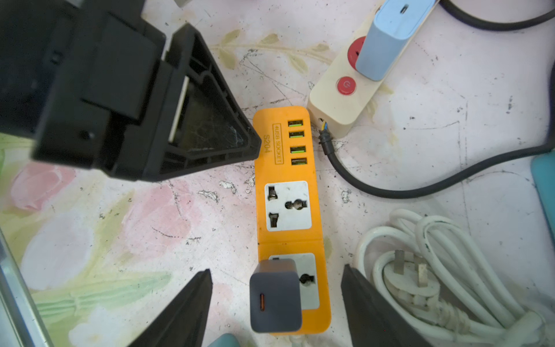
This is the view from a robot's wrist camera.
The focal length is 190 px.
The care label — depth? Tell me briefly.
There isn't a care label in this view.
Could you figure out which of the spot at pixel (432, 234) and the spot at pixel (312, 93) is farther away? Tell me briefly.
That would be the spot at pixel (312, 93).
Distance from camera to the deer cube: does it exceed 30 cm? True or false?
I don't see any deer cube in this image.
Who is nearer to the camera, the orange socket strip or the spot at pixel (149, 48)? Tell me briefly.
The spot at pixel (149, 48) sits closer.
